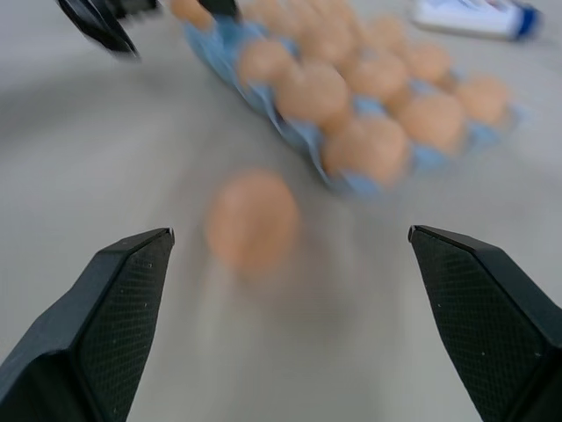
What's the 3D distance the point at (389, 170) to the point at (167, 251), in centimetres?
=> approximately 11.8 centimetres
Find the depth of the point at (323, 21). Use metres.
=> approximately 0.252 metres
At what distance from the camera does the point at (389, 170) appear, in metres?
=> approximately 0.173 metres
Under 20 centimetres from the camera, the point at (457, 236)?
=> yes
